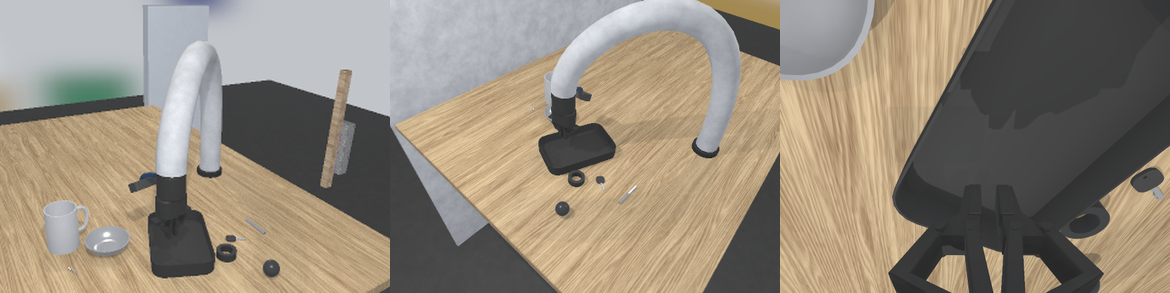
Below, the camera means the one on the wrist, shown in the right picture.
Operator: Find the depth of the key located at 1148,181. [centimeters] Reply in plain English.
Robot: Somewhere near 20.0 cm.
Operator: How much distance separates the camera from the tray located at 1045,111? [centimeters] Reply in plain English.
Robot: I'd say 15.8 cm.
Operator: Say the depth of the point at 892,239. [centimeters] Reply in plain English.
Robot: It's roughly 24.3 cm from the lens.
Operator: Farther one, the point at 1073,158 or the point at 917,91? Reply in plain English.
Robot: The point at 1073,158.
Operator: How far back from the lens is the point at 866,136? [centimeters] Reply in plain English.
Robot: 16.8 cm.
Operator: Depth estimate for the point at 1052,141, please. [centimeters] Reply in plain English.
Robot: Looks like 17.2 cm.
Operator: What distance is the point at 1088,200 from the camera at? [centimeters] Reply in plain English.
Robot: Around 17.3 cm.
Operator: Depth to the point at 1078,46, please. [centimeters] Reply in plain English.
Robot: It's about 13.3 cm away.
